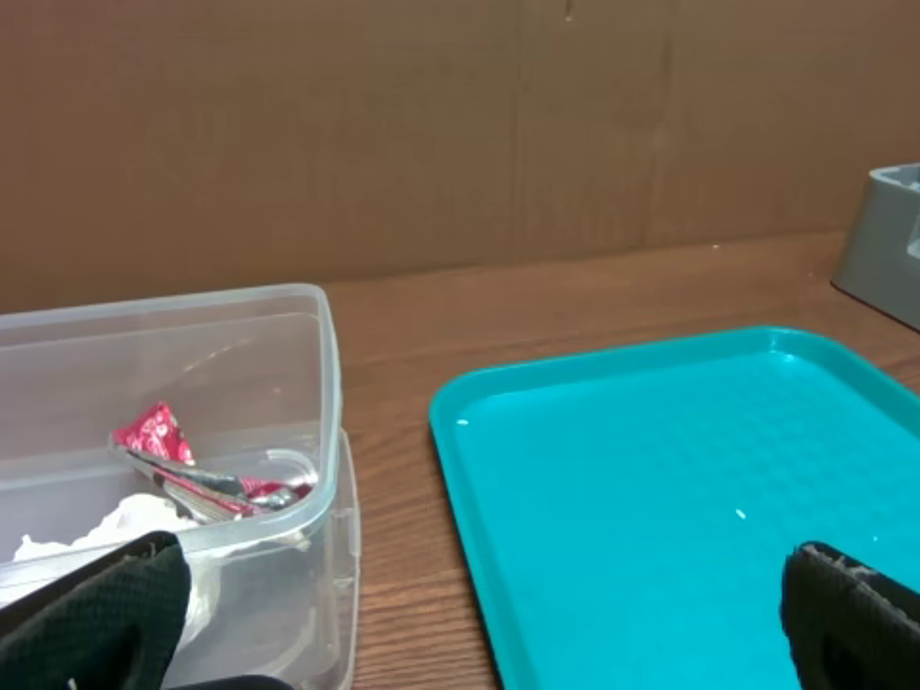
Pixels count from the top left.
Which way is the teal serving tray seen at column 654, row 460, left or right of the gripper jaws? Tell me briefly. Right.
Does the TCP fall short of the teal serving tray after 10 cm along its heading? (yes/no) Yes.
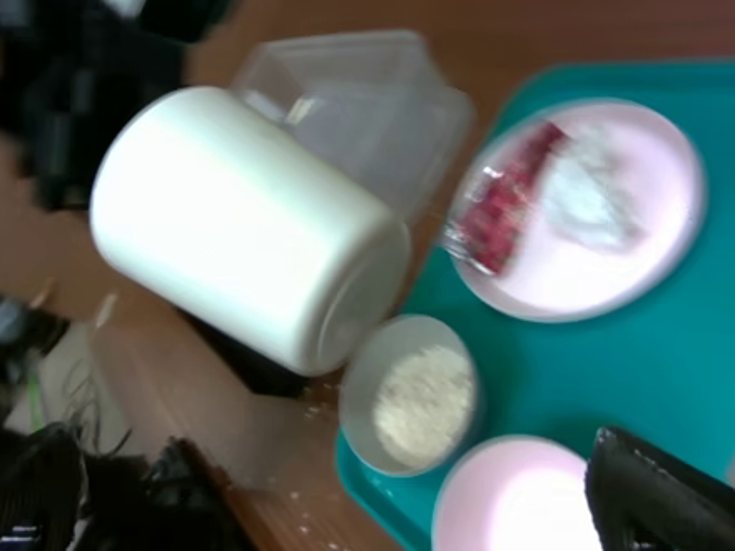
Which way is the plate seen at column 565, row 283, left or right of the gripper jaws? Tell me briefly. Right.
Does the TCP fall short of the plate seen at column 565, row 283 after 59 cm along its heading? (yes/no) No.
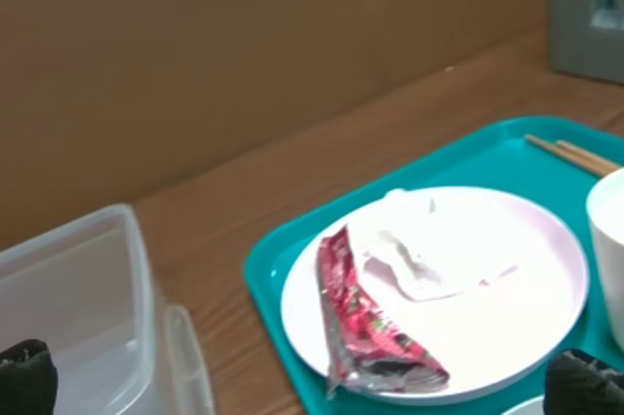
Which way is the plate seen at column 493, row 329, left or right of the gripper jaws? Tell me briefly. Right.
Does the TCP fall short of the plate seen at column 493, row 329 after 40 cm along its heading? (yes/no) No.
